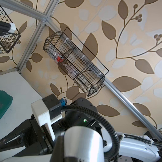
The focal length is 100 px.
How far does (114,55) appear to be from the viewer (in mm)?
632

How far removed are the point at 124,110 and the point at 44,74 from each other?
0.612 meters

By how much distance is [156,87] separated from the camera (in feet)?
2.102

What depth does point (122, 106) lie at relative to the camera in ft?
2.341

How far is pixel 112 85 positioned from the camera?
25.87 inches

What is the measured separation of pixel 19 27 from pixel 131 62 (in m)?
0.647

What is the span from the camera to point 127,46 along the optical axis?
1.995 ft

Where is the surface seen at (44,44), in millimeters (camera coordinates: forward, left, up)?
(511, 193, 181)

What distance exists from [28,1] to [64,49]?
28.8cm

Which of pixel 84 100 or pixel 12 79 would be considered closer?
pixel 84 100

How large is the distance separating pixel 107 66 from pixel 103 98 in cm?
20.8

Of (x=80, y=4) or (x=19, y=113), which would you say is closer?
(x=19, y=113)

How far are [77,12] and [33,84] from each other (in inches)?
23.10

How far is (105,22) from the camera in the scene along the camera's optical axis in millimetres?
593

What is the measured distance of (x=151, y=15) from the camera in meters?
0.554

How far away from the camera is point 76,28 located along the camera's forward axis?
2.050 ft

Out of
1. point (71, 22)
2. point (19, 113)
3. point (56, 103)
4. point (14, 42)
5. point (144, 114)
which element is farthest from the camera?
point (144, 114)

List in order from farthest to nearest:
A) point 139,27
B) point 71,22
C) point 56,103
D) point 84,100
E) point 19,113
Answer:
point 71,22, point 139,27, point 19,113, point 84,100, point 56,103

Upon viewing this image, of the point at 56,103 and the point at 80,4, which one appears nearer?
the point at 56,103

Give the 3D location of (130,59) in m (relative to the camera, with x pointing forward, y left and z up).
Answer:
(0.623, -0.267, 0.112)

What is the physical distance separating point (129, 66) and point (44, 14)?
0.569m

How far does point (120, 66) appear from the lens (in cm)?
64.1

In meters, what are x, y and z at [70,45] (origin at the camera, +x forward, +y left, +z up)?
(0.623, 0.067, 0.205)
